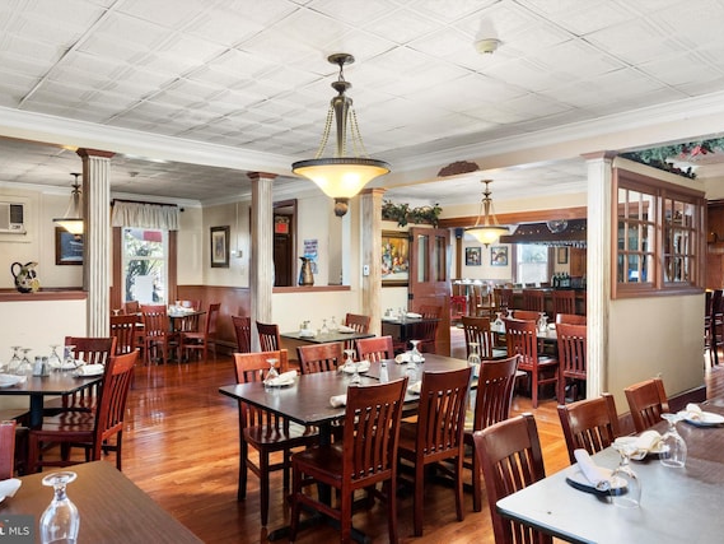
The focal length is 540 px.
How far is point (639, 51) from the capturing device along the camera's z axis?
3.29 meters

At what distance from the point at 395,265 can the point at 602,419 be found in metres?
6.72

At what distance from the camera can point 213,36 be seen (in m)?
3.09

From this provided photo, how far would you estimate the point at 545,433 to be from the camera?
4.62 m

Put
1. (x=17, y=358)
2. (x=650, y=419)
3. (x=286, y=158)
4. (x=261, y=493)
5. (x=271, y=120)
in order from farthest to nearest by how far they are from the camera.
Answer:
(x=286, y=158) → (x=271, y=120) → (x=17, y=358) → (x=261, y=493) → (x=650, y=419)

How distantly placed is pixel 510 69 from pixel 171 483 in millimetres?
3502

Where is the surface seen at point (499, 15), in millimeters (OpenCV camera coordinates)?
(715, -1332, 2828)

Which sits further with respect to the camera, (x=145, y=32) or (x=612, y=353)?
(x=612, y=353)

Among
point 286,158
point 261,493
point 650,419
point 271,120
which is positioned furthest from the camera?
point 286,158

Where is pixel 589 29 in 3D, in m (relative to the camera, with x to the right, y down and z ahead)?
(1.26, -1.33, 3.00)

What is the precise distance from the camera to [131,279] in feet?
30.2

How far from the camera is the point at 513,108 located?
4.41 m

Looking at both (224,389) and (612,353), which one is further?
(612,353)

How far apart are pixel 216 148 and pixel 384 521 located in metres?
4.18

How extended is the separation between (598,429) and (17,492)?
2027 mm

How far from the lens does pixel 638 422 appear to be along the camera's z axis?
2.40 metres

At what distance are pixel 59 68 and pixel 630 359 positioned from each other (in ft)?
17.1

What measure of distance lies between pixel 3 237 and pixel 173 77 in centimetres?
559

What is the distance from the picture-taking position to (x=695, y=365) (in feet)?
19.8

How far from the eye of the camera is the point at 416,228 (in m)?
9.02

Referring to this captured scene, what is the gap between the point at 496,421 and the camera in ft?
10.5

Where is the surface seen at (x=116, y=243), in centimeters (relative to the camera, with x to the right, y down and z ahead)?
(-406, -46, 888)

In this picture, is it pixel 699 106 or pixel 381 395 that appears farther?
pixel 699 106
